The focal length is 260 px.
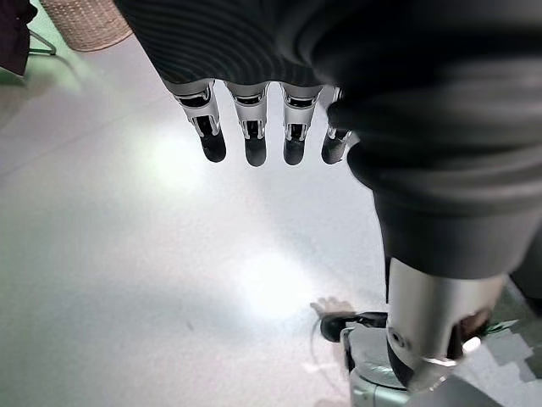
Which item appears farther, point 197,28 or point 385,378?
point 385,378

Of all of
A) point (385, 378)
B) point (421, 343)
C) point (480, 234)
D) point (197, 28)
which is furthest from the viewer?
point (385, 378)

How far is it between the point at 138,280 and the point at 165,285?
0.283 feet

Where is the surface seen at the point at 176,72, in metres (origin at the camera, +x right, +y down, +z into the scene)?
(-0.032, -0.048, 0.087)

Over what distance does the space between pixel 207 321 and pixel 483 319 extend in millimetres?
664

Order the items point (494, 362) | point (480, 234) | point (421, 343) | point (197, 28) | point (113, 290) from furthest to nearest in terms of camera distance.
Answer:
point (113, 290)
point (494, 362)
point (421, 343)
point (480, 234)
point (197, 28)

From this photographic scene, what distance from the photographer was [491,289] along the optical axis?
0.11 m

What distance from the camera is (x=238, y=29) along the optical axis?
0.06m

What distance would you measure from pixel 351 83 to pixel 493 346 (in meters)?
0.74

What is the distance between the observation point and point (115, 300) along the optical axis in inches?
29.36

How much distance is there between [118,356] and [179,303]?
195mm

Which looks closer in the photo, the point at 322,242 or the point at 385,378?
the point at 385,378

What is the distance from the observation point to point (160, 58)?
0.08 metres

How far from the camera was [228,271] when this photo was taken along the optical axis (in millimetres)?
729

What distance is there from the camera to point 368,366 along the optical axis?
1.010 feet

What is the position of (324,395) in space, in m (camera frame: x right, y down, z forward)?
(0.108, 0.391, 0.597)

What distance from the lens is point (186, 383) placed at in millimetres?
645

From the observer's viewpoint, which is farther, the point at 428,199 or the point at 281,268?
the point at 281,268

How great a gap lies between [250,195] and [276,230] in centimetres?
14.4

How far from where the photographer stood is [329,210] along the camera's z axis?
750 millimetres

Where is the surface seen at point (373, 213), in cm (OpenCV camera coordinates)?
(26.6, -1.7, 72.6)

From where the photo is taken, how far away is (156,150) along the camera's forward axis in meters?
0.94

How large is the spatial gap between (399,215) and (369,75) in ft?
0.19
